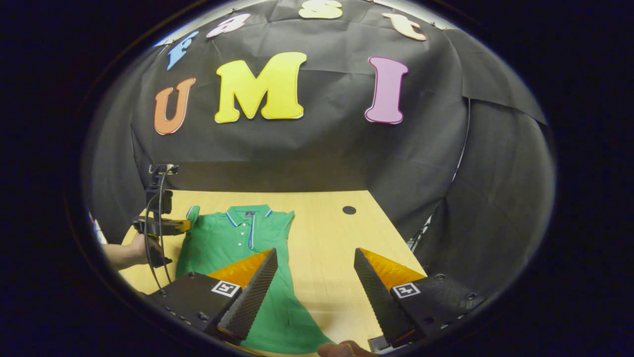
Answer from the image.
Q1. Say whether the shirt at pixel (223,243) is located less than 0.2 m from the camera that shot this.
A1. No.

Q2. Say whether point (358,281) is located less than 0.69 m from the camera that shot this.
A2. Yes.

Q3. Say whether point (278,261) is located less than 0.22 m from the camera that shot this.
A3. No.

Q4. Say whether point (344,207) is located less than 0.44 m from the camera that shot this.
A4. No.

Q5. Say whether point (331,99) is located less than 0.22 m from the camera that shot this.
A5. No.

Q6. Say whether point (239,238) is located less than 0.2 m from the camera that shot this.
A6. No.

